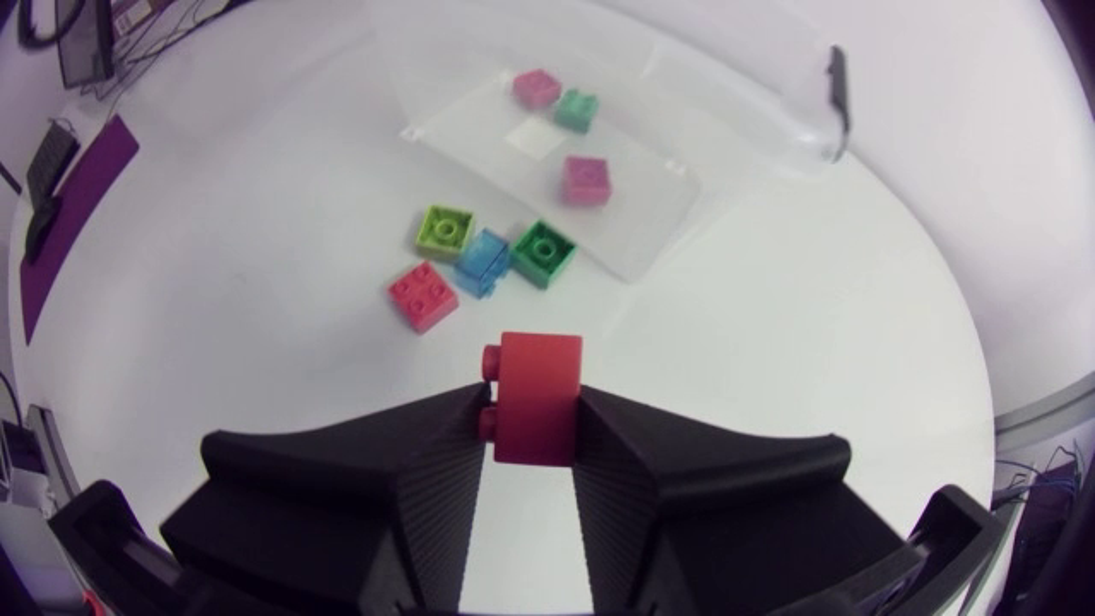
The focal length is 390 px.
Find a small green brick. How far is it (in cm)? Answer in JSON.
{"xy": [541, 254], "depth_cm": 25.7}
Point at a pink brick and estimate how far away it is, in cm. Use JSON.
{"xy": [538, 88], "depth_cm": 16.9}
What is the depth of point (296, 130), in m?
0.302
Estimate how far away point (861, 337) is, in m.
0.269
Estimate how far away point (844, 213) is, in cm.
33.3
